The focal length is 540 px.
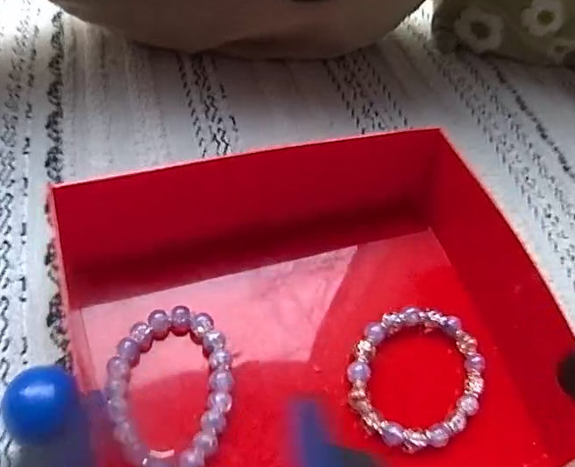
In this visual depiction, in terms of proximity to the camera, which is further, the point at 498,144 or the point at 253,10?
the point at 498,144

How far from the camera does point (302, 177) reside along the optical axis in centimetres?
25.9

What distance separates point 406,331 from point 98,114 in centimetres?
21.9

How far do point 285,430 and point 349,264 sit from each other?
9.5cm

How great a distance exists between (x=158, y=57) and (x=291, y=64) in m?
0.095

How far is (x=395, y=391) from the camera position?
23.5 cm

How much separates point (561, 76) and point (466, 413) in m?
0.382

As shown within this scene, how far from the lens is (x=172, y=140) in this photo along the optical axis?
0.309m

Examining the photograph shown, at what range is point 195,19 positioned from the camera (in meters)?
0.323

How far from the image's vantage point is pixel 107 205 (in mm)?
222

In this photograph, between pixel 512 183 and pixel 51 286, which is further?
pixel 512 183

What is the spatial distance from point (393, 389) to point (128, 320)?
12.5 cm

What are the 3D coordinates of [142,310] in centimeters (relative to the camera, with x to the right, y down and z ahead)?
(-6.5, 3.5, 23.6)

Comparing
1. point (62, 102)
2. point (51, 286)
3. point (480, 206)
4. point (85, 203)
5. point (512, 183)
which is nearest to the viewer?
point (85, 203)

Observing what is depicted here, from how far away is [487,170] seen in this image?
0.349 meters

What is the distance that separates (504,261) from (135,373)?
180 millimetres

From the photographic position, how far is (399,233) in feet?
0.964

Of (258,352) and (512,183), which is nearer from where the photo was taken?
(258,352)

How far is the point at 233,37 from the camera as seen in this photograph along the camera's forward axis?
0.343 m

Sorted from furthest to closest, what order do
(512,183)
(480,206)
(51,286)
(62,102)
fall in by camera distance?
(512,183) → (62,102) → (480,206) → (51,286)

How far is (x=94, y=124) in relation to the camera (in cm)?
30.6

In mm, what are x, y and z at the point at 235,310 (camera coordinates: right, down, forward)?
(-24, 35, 246)

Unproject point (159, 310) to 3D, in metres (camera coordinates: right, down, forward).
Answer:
(-0.056, 0.034, 0.228)
